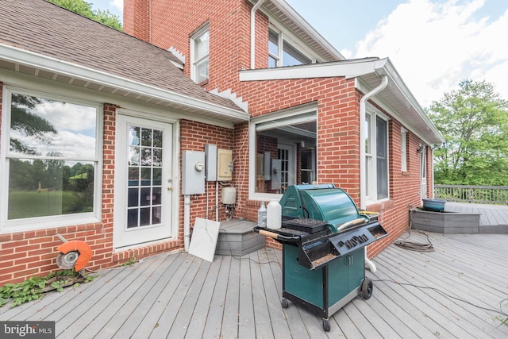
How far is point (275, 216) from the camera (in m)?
2.037
